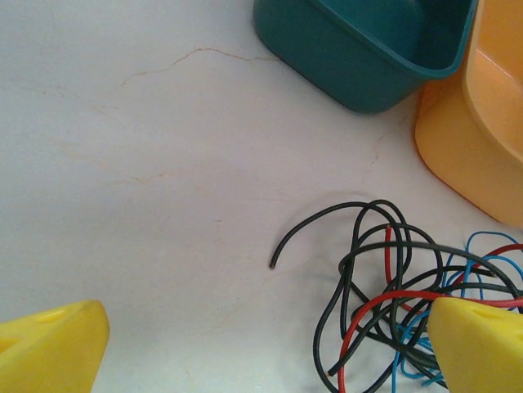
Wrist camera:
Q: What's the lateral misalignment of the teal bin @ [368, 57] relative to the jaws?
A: right by 67 mm
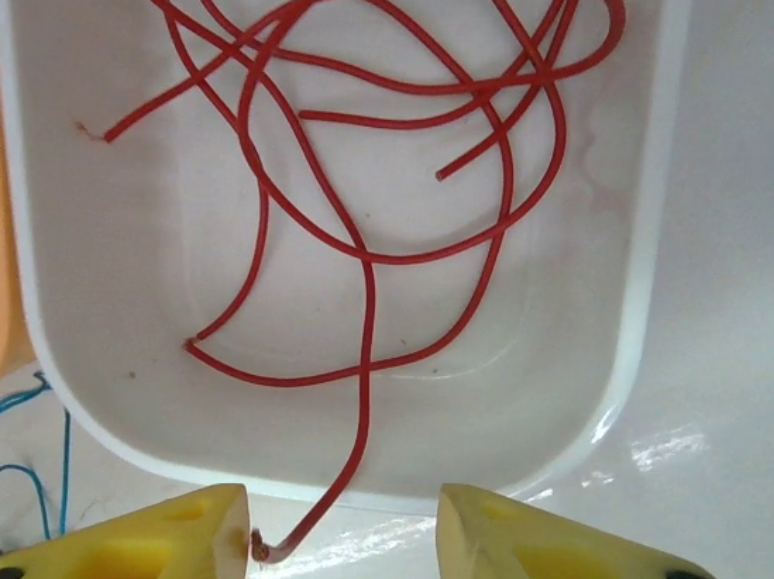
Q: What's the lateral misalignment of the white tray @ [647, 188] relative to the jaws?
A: right by 64 mm
